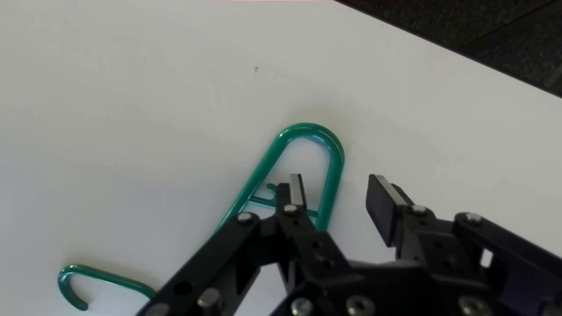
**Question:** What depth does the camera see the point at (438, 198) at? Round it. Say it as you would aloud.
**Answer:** Eight inches

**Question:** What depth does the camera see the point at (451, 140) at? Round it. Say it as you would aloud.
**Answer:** Seven inches

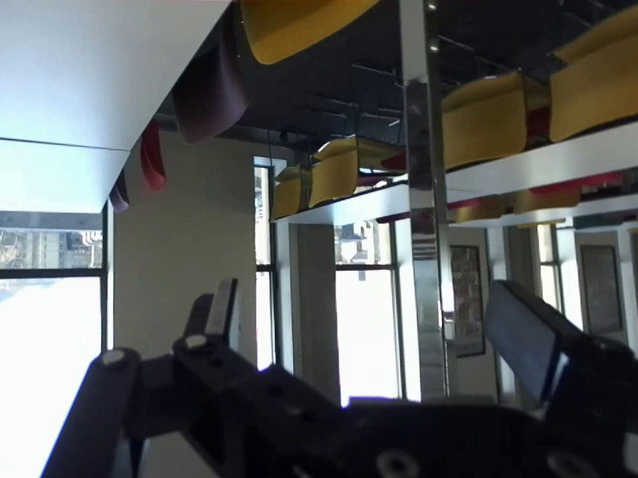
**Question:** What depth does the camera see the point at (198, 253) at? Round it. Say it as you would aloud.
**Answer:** One hundred thirty-nine inches

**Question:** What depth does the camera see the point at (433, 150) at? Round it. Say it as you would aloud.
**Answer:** Sixteen inches

